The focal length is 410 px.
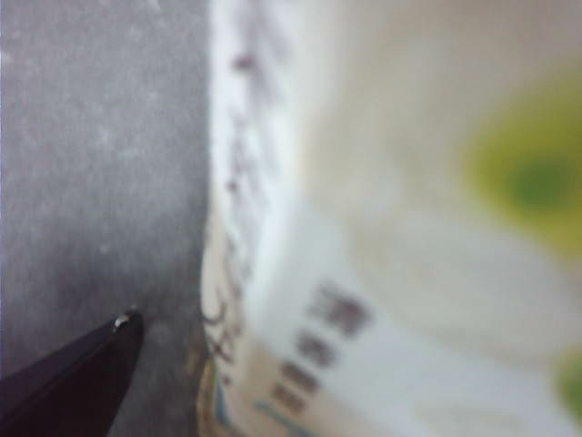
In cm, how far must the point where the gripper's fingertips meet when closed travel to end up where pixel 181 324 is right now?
8.1

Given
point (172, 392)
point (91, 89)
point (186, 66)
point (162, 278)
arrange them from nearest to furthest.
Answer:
point (172, 392) → point (162, 278) → point (91, 89) → point (186, 66)

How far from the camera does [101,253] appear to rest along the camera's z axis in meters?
0.195

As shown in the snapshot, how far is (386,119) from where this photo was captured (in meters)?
0.115

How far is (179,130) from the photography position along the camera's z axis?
0.807ft

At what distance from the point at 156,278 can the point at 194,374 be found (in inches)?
1.89

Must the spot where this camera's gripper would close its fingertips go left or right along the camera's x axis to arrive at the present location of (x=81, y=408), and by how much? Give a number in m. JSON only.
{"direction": "left", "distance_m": 0.050}

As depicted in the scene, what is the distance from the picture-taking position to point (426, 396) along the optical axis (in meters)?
0.099

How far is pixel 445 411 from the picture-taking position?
0.098 metres

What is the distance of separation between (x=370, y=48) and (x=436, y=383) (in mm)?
90

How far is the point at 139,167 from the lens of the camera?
0.741 ft

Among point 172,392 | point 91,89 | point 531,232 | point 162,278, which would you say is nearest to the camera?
point 531,232

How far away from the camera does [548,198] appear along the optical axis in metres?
0.092

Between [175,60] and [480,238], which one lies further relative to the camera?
[175,60]

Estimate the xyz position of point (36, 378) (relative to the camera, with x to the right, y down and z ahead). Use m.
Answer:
(-0.053, 0.032, 0.084)

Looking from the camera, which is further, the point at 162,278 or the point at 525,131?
the point at 162,278

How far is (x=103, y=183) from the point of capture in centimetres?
21.6

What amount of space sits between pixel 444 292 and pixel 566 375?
0.029m

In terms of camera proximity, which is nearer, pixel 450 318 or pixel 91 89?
pixel 450 318

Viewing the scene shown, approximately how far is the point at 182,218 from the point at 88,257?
0.046m

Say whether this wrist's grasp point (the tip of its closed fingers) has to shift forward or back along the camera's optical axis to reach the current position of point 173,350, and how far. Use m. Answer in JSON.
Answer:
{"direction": "forward", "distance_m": 0.053}

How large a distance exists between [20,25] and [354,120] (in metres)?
0.268

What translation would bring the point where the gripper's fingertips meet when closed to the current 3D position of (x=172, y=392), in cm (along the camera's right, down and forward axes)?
(-5.2, 4.1, 4.4)

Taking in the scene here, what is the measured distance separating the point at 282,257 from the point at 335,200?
2.4cm

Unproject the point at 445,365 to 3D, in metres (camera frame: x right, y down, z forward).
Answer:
(0.035, 0.035, 0.099)

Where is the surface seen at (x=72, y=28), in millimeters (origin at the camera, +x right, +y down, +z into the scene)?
(-151, -128, 278)

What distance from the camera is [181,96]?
26.2 cm
